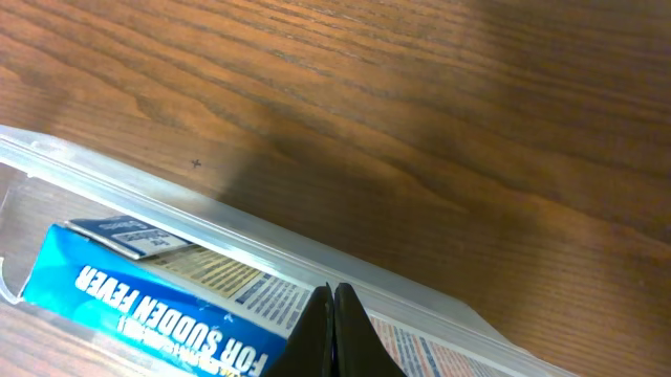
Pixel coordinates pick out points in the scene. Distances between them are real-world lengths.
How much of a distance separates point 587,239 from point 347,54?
172 mm

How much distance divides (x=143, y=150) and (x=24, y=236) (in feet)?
0.313

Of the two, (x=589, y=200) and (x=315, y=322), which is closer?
(x=315, y=322)

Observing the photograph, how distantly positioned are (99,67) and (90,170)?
0.065 meters

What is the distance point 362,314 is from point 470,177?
143 mm

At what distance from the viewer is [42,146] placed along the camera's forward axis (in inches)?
8.34

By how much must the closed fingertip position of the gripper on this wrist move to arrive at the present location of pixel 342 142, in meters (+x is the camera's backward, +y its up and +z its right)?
(-0.104, 0.061, 0.006)

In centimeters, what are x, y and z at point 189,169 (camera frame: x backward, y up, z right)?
(-20.6, 1.1, -8.7)

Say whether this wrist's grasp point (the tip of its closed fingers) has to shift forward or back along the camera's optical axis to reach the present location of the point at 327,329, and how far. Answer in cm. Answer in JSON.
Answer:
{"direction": "back", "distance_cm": 2.4}

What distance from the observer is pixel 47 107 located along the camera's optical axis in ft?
0.700

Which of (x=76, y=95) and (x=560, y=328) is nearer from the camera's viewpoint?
(x=560, y=328)

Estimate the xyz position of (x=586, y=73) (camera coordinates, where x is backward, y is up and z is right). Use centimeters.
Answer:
(-18.9, 6.4, 14.3)

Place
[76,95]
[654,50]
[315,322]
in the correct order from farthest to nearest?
[76,95] > [654,50] > [315,322]

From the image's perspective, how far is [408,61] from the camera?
7.75 inches

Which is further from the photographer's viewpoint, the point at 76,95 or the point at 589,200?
the point at 76,95

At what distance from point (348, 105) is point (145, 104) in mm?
125

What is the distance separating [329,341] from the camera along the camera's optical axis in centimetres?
7.1

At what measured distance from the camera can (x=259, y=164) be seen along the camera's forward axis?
0.203m

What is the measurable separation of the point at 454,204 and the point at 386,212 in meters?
0.039

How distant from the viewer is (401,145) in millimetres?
197

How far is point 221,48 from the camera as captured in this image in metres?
0.205

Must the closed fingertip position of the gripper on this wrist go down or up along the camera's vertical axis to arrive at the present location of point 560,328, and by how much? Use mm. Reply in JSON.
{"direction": "down", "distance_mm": 44}

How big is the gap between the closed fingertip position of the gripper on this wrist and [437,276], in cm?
11.7

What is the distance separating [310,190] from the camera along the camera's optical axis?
0.657 feet

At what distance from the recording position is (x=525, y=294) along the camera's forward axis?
19.0 centimetres

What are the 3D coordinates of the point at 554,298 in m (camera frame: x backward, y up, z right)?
(-0.189, -0.063, 0.124)

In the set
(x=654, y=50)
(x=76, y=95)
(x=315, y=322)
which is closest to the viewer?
(x=315, y=322)
